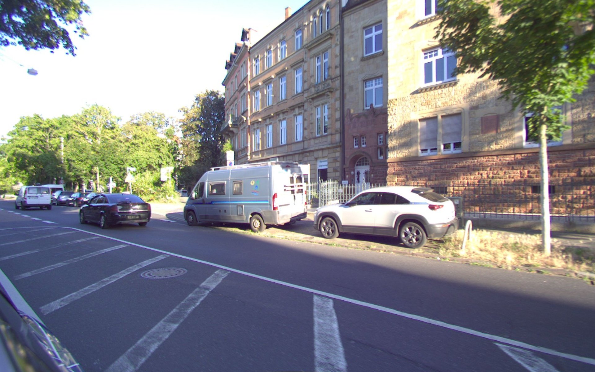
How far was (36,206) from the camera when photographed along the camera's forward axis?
77.4ft

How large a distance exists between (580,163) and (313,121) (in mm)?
15851

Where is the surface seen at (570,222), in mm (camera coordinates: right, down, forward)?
(8465, 1116, 9443)

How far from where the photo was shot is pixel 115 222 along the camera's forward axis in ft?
38.2

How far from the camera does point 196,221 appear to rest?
13792 millimetres

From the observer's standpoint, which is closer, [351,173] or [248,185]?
[248,185]

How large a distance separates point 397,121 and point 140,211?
13508 mm

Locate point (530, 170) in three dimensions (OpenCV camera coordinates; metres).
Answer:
(10.15, -0.60, 13.20)

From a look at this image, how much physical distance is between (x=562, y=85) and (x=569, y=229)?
17.2 feet

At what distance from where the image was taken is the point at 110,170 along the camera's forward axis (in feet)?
102

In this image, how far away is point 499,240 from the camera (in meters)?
7.62

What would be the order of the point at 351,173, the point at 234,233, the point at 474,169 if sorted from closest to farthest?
the point at 234,233
the point at 474,169
the point at 351,173

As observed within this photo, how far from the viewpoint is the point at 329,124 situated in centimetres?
2242

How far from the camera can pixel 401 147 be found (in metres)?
16.9

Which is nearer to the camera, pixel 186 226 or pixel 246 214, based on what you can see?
pixel 246 214

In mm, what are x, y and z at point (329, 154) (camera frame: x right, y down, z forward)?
(2674, -2115, 22431)

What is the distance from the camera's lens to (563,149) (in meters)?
12.6

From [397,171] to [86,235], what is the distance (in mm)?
14431

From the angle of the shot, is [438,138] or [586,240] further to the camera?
[438,138]

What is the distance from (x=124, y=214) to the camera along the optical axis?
11.5m

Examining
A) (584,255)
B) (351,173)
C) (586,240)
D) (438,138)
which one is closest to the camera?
(584,255)

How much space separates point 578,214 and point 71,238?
1764cm

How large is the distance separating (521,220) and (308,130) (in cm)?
1651
